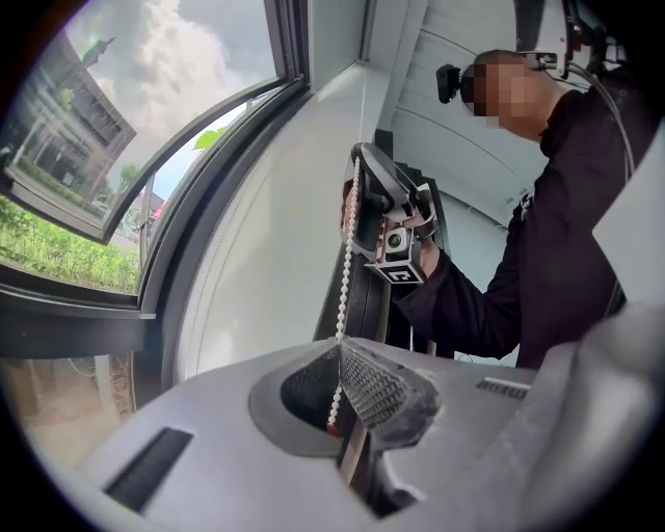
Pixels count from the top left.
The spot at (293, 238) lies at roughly 25.3 cm from the camera.
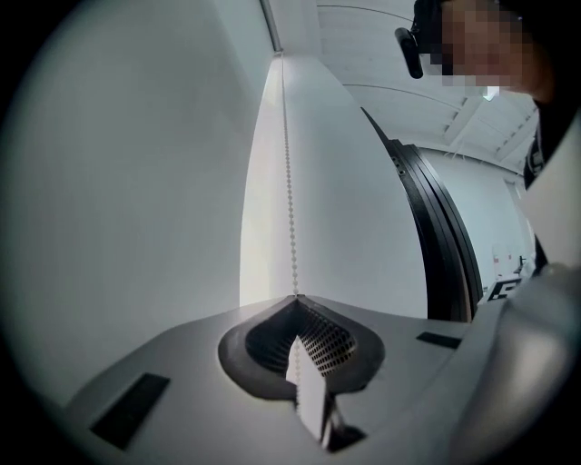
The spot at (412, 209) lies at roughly 18.9 cm from the camera.
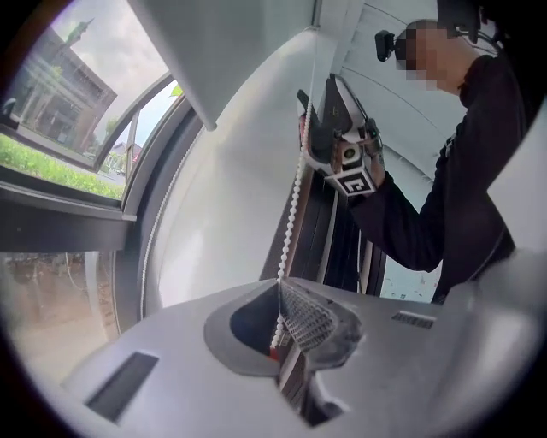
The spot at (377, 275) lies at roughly 37.0 cm from the camera.
